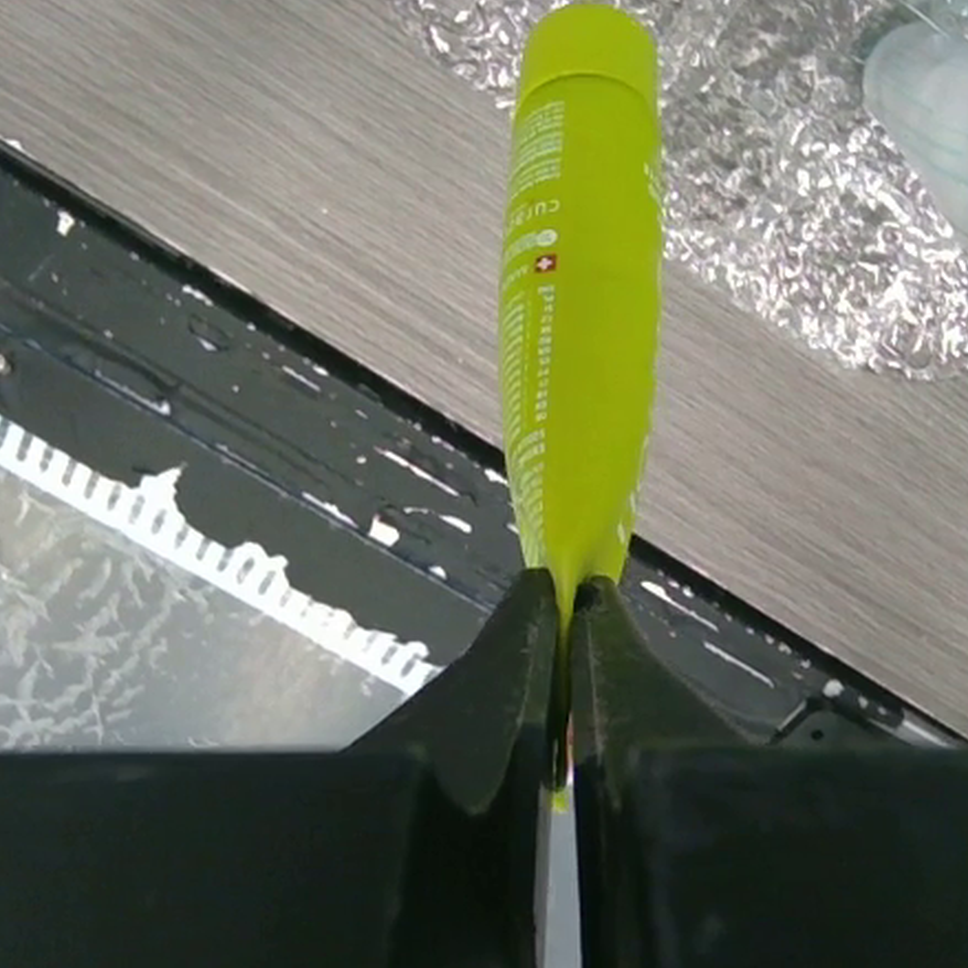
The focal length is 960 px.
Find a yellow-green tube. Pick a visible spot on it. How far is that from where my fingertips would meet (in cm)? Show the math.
Where the fingertips would meet: at (560, 591), depth ≈ 14.9 cm
Yellow-green tube: at (581, 254), depth ≈ 15.8 cm
Forward = object depth − fingertip depth = 15.8 − 14.9 = 0.9 cm
Right of the fingertips ≈ 0.3 cm
Down from the fingertips ≈ -5.4 cm
Straight-line distance = √(forward² + right² + down²) = √(0.9² + 0.3² + (-5.4)²) = 5.5 cm
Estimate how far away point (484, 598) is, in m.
0.43
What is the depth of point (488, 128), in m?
0.34
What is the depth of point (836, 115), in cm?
32.7
